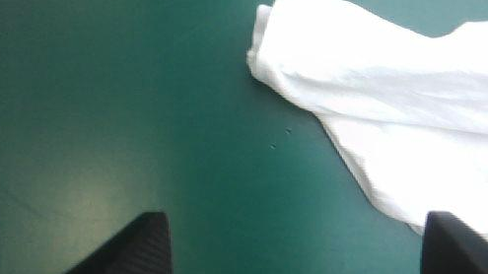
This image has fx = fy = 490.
Is the shirt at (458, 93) still farther away than 30 centimeters along the line the tool tip is pointing?
No
Is the target, the shirt, left or right of where the fingers are?
Right
